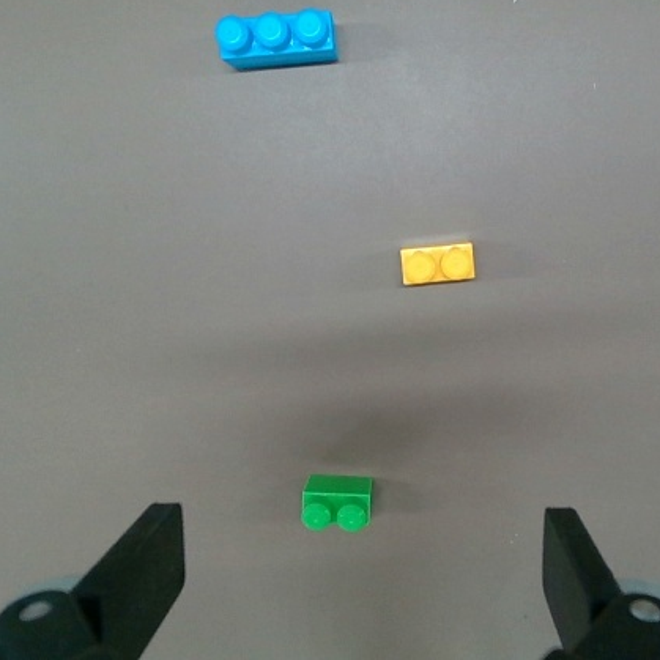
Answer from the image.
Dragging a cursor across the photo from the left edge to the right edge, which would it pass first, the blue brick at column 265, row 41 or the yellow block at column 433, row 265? The blue brick
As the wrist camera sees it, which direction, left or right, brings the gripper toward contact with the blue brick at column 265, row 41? Left
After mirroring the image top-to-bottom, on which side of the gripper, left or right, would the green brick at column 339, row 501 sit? Left
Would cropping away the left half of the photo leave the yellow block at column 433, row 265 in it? Yes
